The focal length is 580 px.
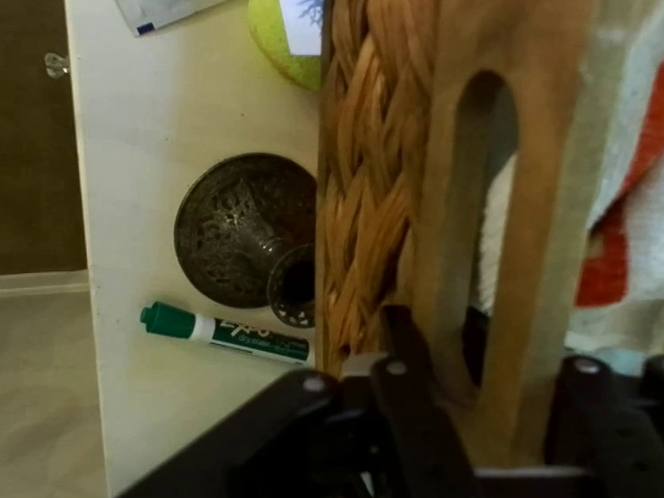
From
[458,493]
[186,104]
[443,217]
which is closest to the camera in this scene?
[458,493]

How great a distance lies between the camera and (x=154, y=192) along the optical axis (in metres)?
0.310

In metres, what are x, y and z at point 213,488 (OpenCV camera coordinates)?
(-0.019, 0.038, 0.091)

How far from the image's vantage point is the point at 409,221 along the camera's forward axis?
15.5 centimetres

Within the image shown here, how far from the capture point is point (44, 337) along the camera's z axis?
1077 millimetres

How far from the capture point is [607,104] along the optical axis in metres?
0.099

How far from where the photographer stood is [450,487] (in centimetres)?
8.3

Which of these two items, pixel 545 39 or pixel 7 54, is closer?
pixel 545 39

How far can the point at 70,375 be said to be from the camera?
3.135ft

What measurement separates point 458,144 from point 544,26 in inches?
1.31

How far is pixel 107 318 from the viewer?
0.321m

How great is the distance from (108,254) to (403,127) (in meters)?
0.216

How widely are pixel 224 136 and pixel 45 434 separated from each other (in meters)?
0.673

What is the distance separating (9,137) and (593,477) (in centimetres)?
136.4

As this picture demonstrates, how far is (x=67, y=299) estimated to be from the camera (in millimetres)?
1256

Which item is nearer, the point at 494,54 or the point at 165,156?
the point at 494,54

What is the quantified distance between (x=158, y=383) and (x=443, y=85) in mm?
277

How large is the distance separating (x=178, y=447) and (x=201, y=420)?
0.075 feet

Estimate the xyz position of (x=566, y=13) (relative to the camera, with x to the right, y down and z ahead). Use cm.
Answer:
(3.9, -3.9, 9.8)

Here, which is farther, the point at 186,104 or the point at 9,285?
the point at 9,285

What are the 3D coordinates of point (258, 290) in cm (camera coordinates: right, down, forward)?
(-4.4, 2.5, 34.3)

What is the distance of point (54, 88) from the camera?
4.028 ft

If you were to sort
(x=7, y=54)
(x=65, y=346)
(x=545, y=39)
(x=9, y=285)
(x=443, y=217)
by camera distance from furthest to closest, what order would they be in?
(x=9, y=285)
(x=7, y=54)
(x=65, y=346)
(x=443, y=217)
(x=545, y=39)
